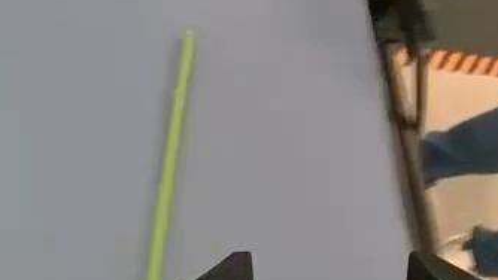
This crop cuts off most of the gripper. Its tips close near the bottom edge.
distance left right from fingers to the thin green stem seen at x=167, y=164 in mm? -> 65 mm to the left
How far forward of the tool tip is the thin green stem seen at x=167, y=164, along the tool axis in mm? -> ~117 mm
